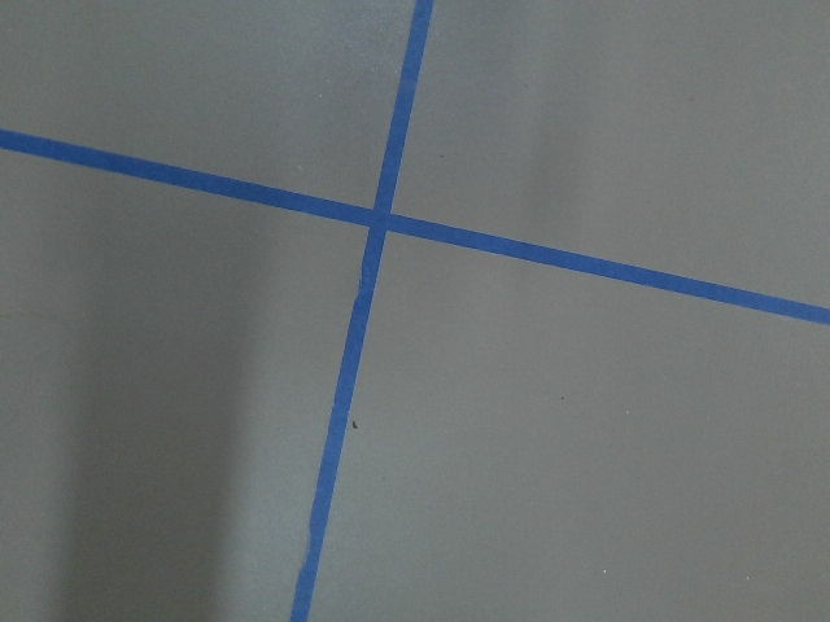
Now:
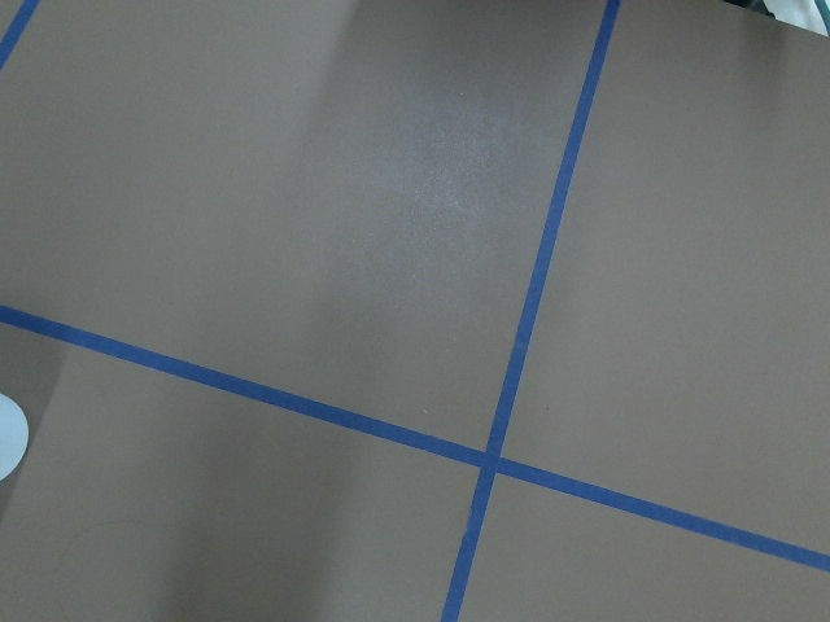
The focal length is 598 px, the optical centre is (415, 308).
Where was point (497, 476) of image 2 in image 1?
[387, 234]
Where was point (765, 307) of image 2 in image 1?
[697, 21]
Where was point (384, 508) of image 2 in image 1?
[265, 278]
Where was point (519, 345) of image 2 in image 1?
[406, 84]
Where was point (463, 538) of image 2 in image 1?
[356, 303]
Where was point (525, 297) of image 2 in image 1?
[411, 25]
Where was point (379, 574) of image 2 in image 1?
[267, 346]
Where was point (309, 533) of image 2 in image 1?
[184, 310]
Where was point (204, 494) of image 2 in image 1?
[58, 278]
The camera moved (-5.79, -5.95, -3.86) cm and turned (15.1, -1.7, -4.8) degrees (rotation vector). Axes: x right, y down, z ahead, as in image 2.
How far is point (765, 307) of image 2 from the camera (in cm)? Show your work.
In image 1: (697, 21)
Lens distortion: small
Without the rotation = (697, 21) rotated by (-15.1, 1.7, 4.8) degrees = (711, 217)
Disparity in y = 217 - 307 = -90 px
Pixels from centre = 217 - 308 = -91 px
Depth = (focal length * move down - pixels from centre * move ahead) / disparity = (598 * (-5.95) - (-91) * (-3.86)) / (-90) = (-3558.1 - 351.26) / (-90) = -3909.36 / (-90) = 43.4 cm
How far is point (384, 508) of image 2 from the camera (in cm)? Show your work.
In image 1: (265, 278)
Lens distortion: small
Without the rotation = (265, 278) rotated by (-15.1, 1.7, 4.8) degrees = (278, 425)
Disparity in x = 278 - 384 = -106 px
Pixels from centre = 278 - 415 = -137 px
Depth = (focal length * move right - pixels from centre * move ahead) / disparity = (598 * (-5.79) - (-137) * (-3.86)) / (-106) = (-3462.42 - 528.82) / (-106) = -3991.24 / (-106) = 37.7 cm
